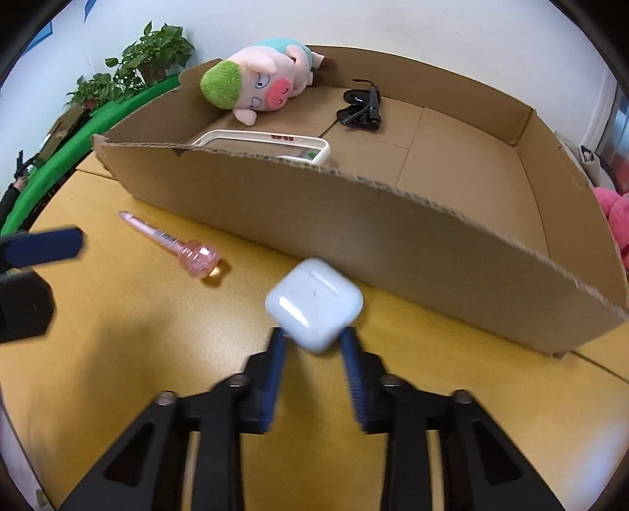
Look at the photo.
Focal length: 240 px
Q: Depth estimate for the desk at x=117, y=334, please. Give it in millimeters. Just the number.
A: 130
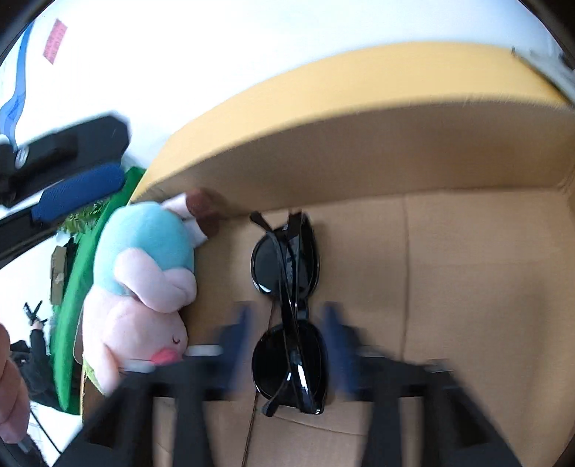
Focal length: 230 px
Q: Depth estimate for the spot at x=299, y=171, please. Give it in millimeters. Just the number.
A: 148
